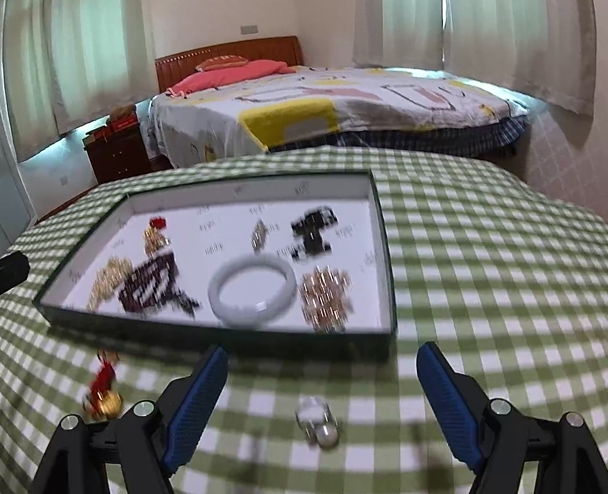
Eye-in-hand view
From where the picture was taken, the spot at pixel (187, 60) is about 1.967 m away.
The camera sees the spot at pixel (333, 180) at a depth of 0.317 m.
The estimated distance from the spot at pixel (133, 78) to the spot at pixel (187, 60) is 0.492 m.
